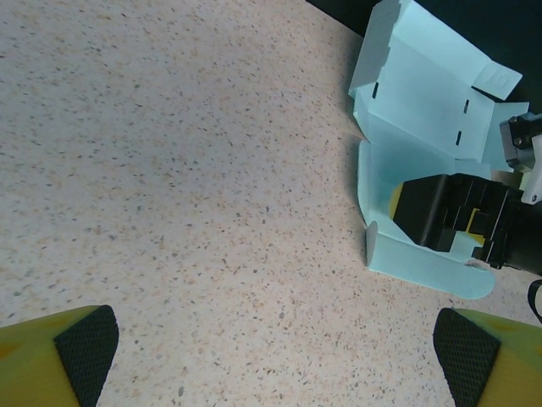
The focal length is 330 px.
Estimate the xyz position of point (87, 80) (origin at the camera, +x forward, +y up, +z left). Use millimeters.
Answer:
(233, 88, 131)

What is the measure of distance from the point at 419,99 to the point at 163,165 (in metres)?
0.32

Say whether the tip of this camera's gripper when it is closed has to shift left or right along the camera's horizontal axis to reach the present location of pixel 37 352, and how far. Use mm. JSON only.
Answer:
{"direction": "left", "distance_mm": 48}

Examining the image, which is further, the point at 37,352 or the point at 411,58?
the point at 411,58

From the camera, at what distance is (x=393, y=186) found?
0.35 meters

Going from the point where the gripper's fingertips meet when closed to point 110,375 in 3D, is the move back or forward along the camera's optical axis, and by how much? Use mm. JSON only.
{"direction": "forward", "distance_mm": 96}

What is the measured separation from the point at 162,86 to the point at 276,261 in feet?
0.54

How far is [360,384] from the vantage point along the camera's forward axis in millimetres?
263

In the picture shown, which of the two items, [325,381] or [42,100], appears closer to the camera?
[42,100]

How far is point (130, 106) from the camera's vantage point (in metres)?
0.24

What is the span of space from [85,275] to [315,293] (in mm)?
167

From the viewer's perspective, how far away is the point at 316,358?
9.92 inches

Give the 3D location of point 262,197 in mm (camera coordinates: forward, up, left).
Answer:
(272, 4, 7)

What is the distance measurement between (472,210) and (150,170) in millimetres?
243

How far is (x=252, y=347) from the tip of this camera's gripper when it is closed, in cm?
15.5

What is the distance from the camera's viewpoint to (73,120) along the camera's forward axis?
22.1cm

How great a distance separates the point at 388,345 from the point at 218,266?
0.553 feet

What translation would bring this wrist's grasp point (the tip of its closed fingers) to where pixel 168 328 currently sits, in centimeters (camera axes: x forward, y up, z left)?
(11.8, -4.6, 6.7)

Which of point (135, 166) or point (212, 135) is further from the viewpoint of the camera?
point (212, 135)

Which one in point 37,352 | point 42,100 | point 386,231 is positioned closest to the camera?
point 37,352

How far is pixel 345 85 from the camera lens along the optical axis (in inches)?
14.45

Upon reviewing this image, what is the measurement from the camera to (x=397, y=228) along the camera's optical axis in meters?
0.33

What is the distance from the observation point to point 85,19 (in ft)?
0.81

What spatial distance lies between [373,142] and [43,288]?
31.7 cm

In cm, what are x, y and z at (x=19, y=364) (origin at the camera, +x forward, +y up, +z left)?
(6.1, -3.0, 4.7)

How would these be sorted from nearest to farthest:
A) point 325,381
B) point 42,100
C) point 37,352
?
point 37,352
point 42,100
point 325,381

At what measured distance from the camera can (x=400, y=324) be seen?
301 mm
